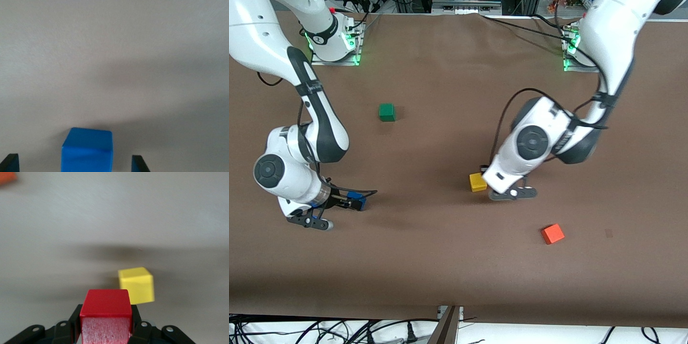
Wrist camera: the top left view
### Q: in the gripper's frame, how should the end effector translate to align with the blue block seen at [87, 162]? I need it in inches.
right: 0.3 in and down: 0.4 in

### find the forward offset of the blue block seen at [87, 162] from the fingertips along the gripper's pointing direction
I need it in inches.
approximately 0.6 in

